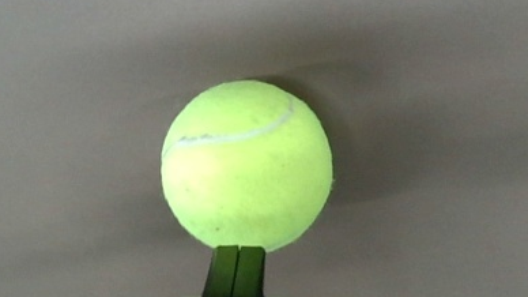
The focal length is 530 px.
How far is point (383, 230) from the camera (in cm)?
23.4
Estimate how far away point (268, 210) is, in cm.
18.1
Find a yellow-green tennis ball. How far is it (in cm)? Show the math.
Location: (246, 169)
Endpoints: (162, 165), (331, 165)
Apparent size = 331 - 162 = 169 px
True size ≈ 6.1 cm
Depth = focal length × true size / apparent size = 530 × 6.1 / 169 = 19.1 cm
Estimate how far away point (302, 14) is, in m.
0.213
